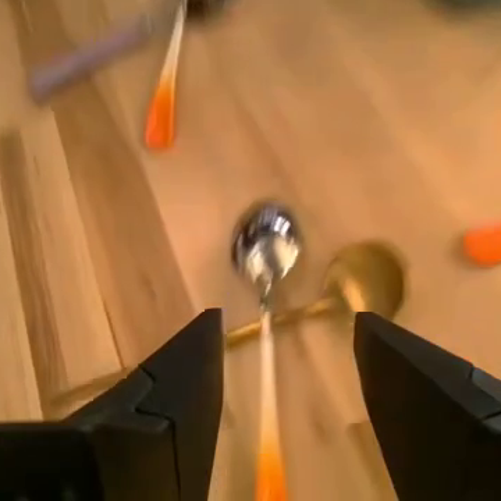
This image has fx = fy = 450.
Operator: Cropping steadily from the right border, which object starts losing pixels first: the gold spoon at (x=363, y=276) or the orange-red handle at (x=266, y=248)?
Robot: the gold spoon
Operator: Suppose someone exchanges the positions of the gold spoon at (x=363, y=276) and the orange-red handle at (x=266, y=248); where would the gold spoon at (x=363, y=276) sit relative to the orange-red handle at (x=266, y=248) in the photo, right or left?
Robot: left
